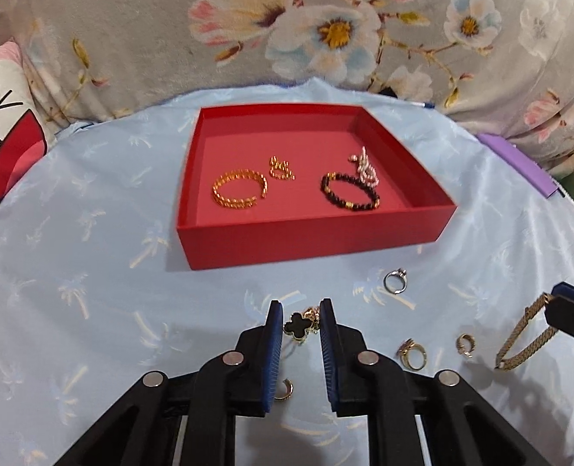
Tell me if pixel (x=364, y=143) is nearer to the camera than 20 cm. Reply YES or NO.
NO.

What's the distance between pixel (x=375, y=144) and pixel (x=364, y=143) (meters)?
Approx. 0.03 m.

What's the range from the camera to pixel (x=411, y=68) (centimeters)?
Approx. 45 cm.

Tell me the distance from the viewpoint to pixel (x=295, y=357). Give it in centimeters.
Approx. 16 cm.

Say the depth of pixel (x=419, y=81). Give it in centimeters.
Approx. 48 cm.

